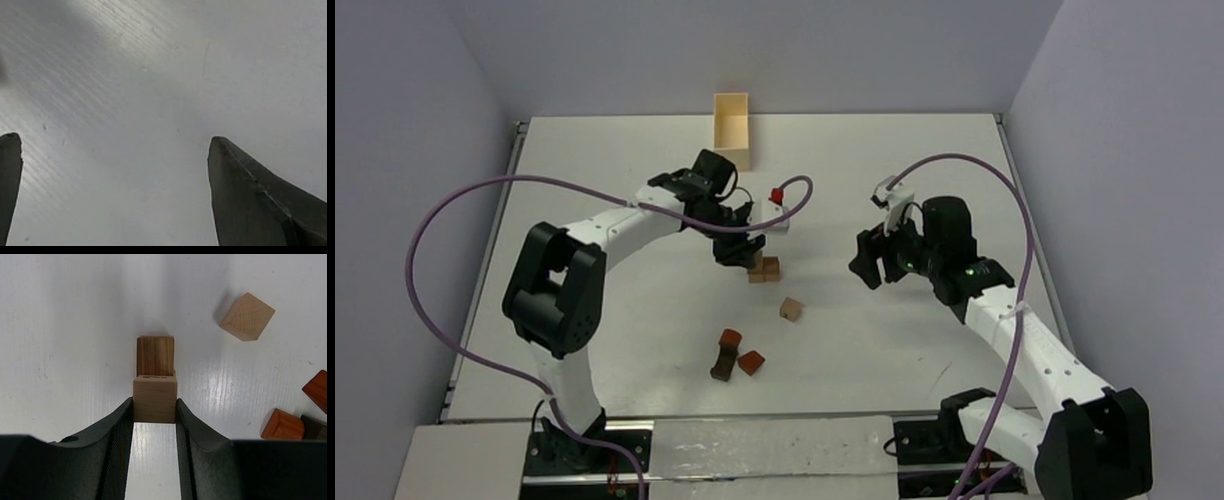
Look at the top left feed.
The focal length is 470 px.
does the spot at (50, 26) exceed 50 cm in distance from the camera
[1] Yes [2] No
[2] No
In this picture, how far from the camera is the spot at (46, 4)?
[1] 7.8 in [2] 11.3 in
[2] 11.3 in
